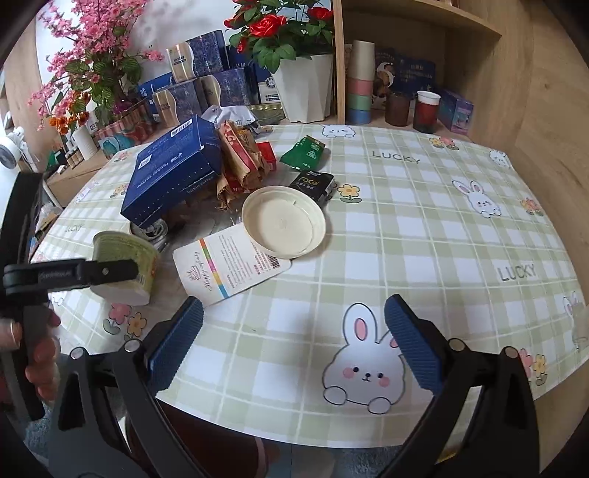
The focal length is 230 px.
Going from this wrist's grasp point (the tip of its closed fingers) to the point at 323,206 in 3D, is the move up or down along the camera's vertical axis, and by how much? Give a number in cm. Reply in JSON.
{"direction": "up", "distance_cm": 7.4}

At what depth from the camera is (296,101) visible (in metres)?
0.501

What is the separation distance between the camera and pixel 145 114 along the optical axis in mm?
672

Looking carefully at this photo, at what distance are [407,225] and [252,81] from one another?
2.367 feet

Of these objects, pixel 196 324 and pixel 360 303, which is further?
pixel 360 303

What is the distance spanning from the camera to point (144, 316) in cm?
19.9

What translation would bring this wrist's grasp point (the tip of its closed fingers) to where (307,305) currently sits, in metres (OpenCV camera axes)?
(0.011, 0.028, 0.072)

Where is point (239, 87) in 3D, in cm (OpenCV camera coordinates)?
(-19.2, -51.0, 64.3)

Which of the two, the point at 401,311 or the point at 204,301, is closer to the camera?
the point at 401,311

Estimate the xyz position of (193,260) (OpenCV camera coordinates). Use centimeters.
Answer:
(-10.3, 2.5, 21.4)

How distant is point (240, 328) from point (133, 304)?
12.4 cm

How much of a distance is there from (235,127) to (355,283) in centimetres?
23.2

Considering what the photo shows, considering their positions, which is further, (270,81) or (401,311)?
(270,81)

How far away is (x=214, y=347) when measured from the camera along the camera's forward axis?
17.8 centimetres

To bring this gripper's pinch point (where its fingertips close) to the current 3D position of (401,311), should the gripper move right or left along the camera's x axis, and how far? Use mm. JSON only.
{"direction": "right", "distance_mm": 48}

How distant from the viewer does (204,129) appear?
235 mm

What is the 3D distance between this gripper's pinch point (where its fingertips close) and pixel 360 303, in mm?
93

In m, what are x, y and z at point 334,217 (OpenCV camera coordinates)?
(0.047, -0.023, 0.274)

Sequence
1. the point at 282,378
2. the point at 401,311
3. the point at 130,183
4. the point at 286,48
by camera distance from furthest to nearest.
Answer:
the point at 286,48 → the point at 130,183 → the point at 282,378 → the point at 401,311

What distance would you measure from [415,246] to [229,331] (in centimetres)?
21.6

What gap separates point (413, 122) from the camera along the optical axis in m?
0.511

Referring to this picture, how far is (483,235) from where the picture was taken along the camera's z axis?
0.758 ft

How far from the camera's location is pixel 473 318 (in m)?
0.166

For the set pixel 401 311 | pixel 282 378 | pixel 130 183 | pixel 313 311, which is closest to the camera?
pixel 401 311

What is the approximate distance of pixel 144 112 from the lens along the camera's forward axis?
66.1 cm

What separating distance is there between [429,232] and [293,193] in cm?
17.5

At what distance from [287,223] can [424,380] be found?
0.215 meters
